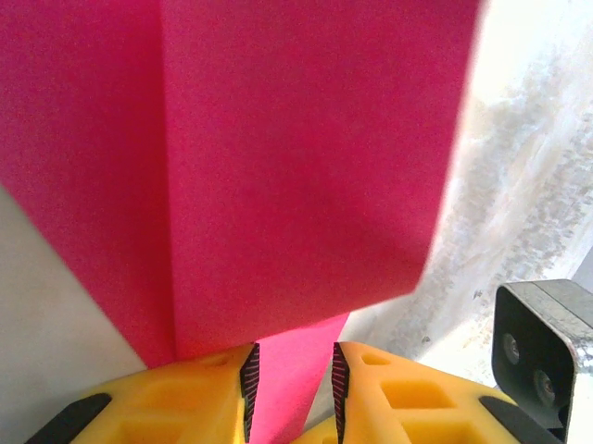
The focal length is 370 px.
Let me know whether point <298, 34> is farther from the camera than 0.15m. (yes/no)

no

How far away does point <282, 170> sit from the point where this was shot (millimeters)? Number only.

71

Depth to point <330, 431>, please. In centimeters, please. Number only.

13.6

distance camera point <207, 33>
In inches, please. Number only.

2.0

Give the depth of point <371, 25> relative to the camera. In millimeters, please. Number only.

71

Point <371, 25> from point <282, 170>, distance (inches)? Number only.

1.3

